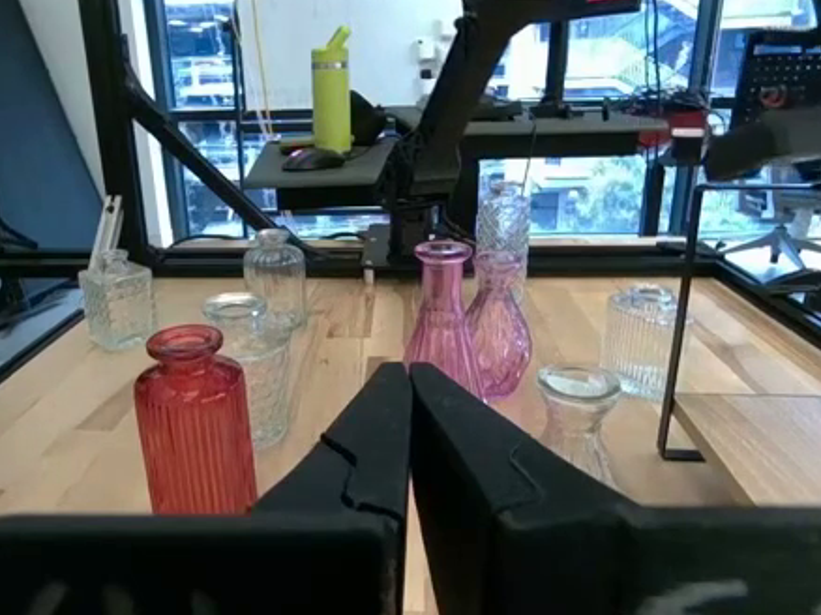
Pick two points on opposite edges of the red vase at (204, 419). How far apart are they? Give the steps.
True span ≈ 4.8 cm
Edge pixels: (139, 427), (246, 415)
Span in the image = √((246 − 139)² + (427 − 415)²) = 108 px
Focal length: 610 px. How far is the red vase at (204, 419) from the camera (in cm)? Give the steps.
Distance = focal length × true span ÷ span in the image = 610 × 4.8 ÷ 108 = 27.1 cm
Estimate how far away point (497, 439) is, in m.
0.07
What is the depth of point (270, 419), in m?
0.43
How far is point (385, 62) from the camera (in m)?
3.10
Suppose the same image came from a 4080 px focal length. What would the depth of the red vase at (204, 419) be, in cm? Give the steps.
Distance = focal length × true span ÷ span in the image = 4080 × 4.8 ÷ 108 = 181.3 cm
